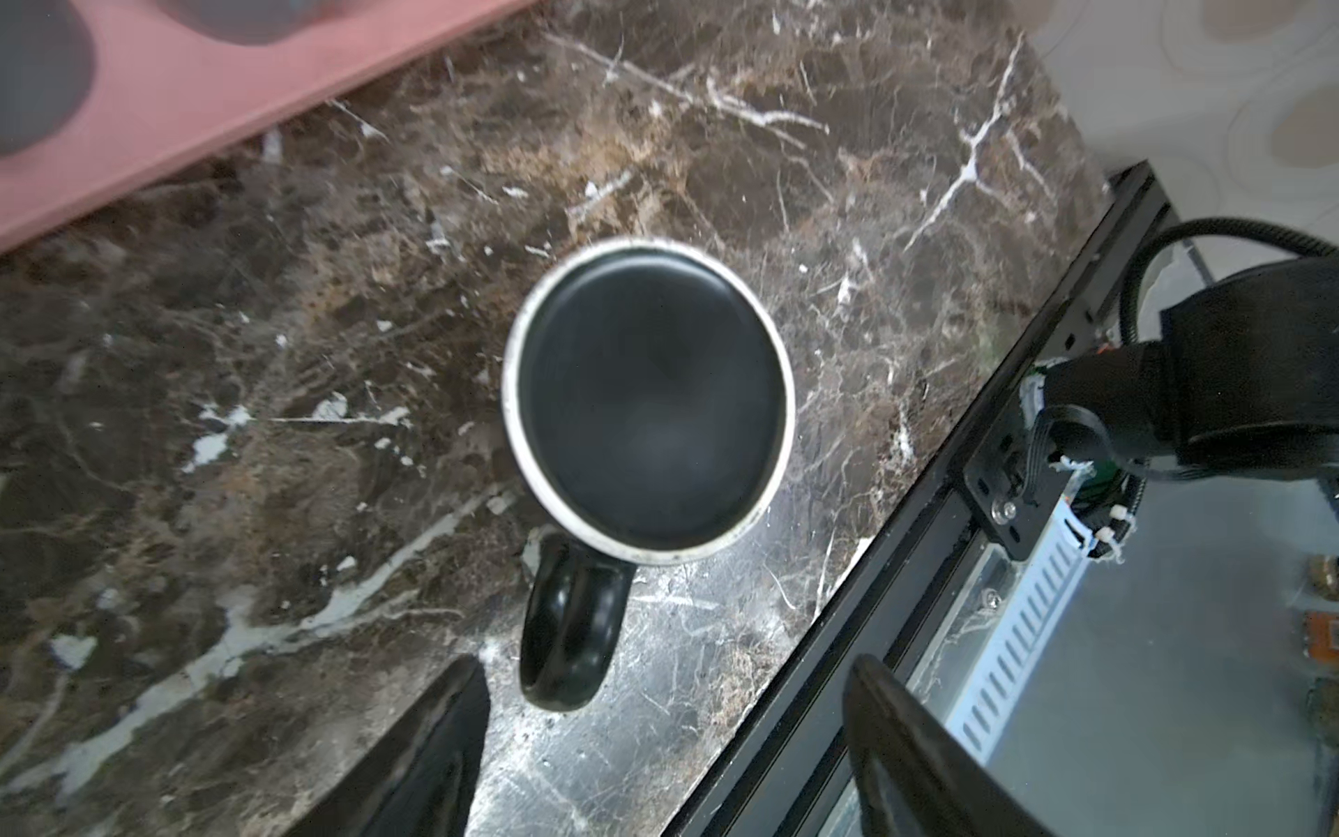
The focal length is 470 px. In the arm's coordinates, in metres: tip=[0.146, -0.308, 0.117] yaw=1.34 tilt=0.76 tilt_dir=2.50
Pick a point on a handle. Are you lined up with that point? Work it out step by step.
Handle: pixel (573, 636)
Where the gripper would land if it went straight down: (618, 654)
Error right in the picture ≈ -0.011 m
Error up in the picture ≈ 0.005 m
Picture right, in the arm's axes = (cos(yaw), sin(yaw)) = (cos(1.34), sin(1.34)) = (0.229, 0.973)
Picture up, in the arm's axes = (-sin(yaw), cos(yaw)) = (-0.973, 0.229)
Move = error right * picture right + error up * picture up = -0.011 * (0.229, 0.973) + 0.005 * (-0.973, 0.229) = (-0.007, -0.010) m
New position = tip + move = (0.146, -0.308) + (-0.007, -0.010) = (0.139, -0.318) m
Distance to move = sqrt((-0.007)^2 + (-0.010)^2) = 0.012 m
Lined up (within 0.02 m)? 0.012 < 0.02, so yes
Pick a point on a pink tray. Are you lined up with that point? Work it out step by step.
Pink tray: pixel (183, 109)
Where the gripper would land if it went straight down: (618, 654)
Error right in the picture ≈ -0.145 m
Error up in the picture ≈ 0.167 m
Picture right, in the arm's axes = (cos(yaw), sin(yaw)) = (cos(1.34), sin(1.34)) = (0.229, 0.973)
Picture up, in the arm's axes = (-sin(yaw), cos(yaw)) = (-0.973, 0.229)
Move = error right * picture right + error up * picture up = -0.145 * (0.229, 0.973) + 0.167 * (-0.973, 0.229) = (-0.196, -0.103) m
New position = tip + move = (0.146, -0.308) + (-0.196, -0.103) = (-0.050, -0.411) m
Distance to move = sqrt((-0.196)^2 + (-0.103)^2) = 0.221 m
Lined up (within 0.02 m)? 0.221 >= 0.02, so no
